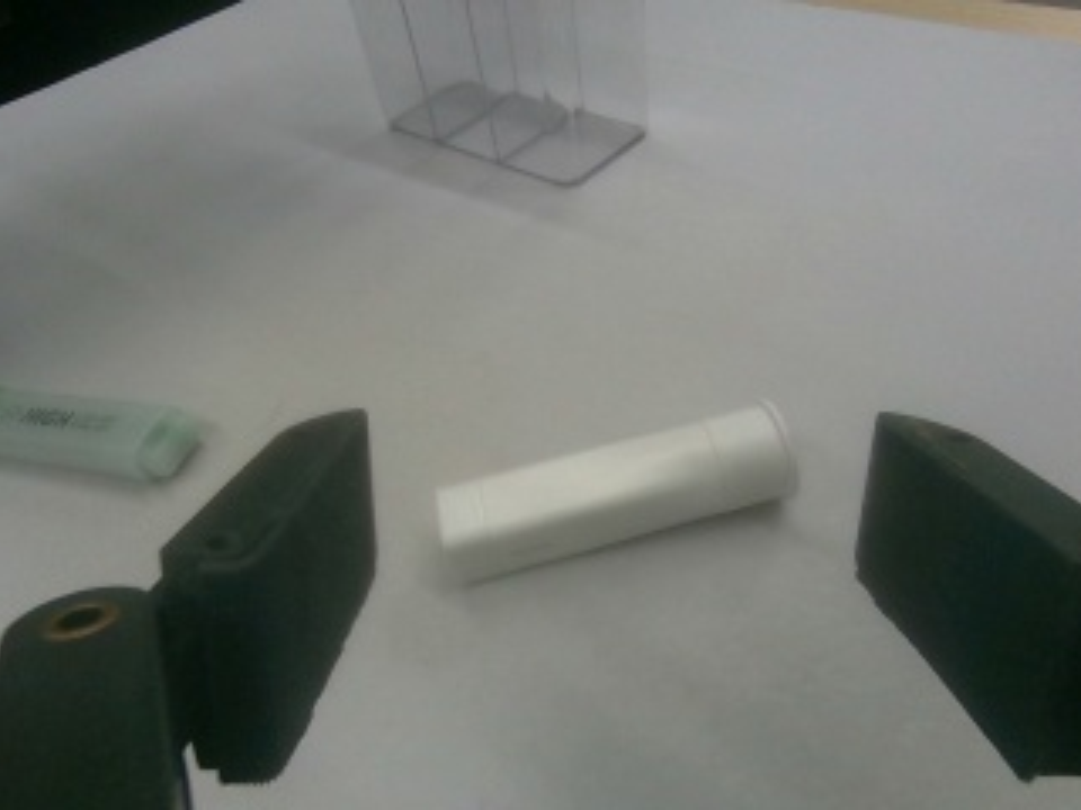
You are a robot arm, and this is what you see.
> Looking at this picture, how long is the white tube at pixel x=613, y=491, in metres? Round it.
around 0.09m
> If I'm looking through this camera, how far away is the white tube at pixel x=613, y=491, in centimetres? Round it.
It's 18cm away.
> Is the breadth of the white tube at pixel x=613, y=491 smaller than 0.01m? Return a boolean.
False
